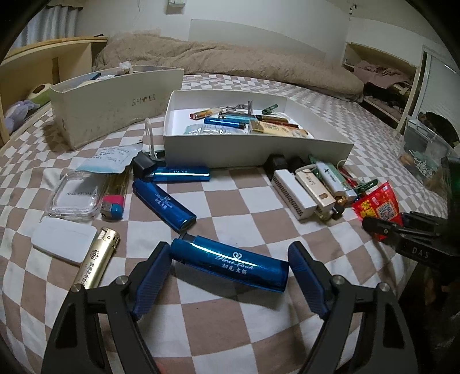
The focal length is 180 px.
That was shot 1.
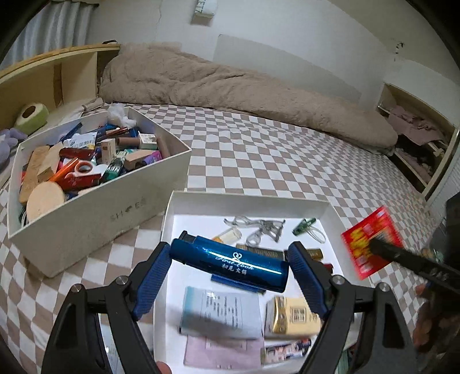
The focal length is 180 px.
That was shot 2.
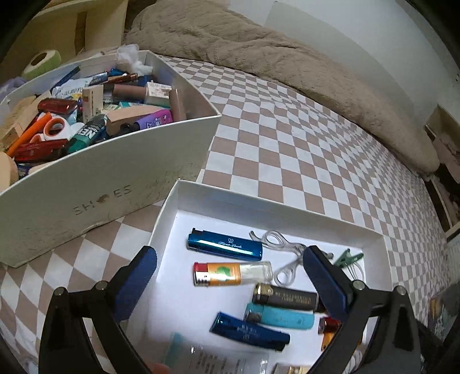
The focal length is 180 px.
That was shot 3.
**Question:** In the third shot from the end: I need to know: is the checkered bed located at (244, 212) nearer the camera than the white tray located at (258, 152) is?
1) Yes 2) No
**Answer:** 1

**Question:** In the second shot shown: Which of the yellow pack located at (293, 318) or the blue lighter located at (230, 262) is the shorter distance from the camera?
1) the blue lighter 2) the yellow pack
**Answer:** 1

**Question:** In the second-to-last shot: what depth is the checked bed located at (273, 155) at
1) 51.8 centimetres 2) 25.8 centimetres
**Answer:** 1

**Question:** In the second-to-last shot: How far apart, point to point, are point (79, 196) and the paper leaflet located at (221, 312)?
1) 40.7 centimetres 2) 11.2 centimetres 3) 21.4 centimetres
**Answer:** 3

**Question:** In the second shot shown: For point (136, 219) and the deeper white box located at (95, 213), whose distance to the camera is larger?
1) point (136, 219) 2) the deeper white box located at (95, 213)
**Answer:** 1

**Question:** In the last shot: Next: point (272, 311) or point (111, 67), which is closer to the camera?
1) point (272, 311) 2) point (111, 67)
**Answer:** 1

